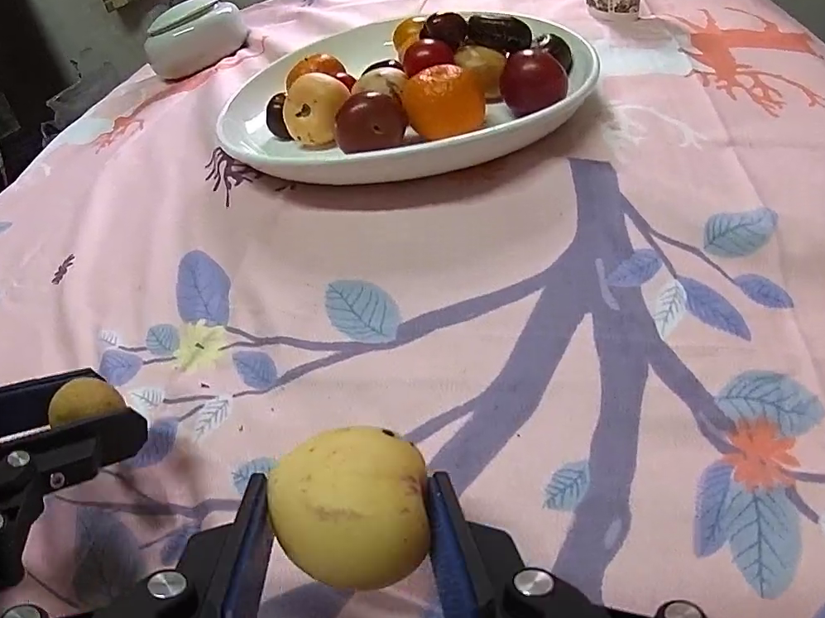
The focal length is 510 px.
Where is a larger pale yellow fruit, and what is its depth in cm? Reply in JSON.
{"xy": [348, 517], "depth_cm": 10.8}
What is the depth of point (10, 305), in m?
0.321
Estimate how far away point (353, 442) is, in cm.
11.9
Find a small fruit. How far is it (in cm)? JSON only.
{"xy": [84, 400], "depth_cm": 15.5}
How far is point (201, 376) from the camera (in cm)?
21.3
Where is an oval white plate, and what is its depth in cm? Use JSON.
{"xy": [558, 115], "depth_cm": 21.6}
